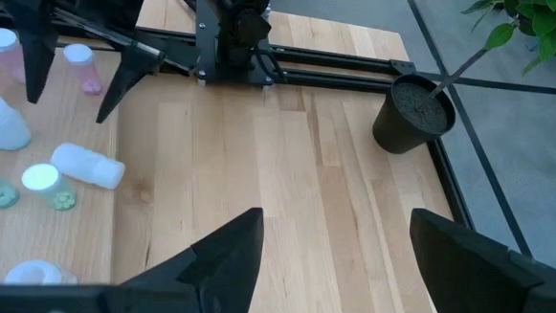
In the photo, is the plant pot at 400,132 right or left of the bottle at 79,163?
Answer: right
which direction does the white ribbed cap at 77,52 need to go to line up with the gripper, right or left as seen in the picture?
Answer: right
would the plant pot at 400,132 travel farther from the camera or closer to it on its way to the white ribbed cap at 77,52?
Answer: closer
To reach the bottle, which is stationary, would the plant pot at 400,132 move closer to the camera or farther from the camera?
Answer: closer
